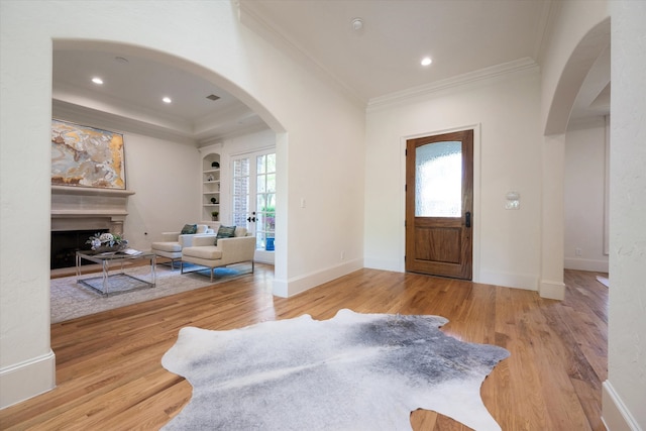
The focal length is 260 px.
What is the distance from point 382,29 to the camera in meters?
3.02

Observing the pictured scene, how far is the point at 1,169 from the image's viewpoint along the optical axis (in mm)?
1371

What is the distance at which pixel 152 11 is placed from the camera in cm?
203

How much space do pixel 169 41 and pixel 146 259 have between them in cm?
501

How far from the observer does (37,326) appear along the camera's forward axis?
59.1 inches

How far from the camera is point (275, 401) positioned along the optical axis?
142 cm

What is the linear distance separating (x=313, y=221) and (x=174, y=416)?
267 centimetres

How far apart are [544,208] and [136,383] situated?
4.44 metres

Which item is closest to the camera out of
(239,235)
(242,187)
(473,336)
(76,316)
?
(473,336)

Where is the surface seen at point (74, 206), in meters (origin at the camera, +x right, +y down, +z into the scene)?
(-5.09, -0.19, 5.34)

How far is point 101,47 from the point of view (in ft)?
6.02

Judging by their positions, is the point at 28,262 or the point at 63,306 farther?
the point at 63,306

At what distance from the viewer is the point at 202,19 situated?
2377 millimetres

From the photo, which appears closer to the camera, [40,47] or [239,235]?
[40,47]

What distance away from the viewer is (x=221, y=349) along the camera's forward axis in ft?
6.47

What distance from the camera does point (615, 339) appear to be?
122cm

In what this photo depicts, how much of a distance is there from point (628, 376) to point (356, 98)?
182 inches

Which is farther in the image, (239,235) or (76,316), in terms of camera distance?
(239,235)

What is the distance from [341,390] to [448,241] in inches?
135

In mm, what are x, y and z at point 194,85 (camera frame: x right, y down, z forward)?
(-2374, -2402, 4816)

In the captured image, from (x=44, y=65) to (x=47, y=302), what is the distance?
1.39m

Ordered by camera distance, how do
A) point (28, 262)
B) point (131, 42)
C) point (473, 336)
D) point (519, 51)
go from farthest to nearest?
point (519, 51)
point (473, 336)
point (131, 42)
point (28, 262)

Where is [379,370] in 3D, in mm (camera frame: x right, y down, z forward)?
(365, 1013, 1701)
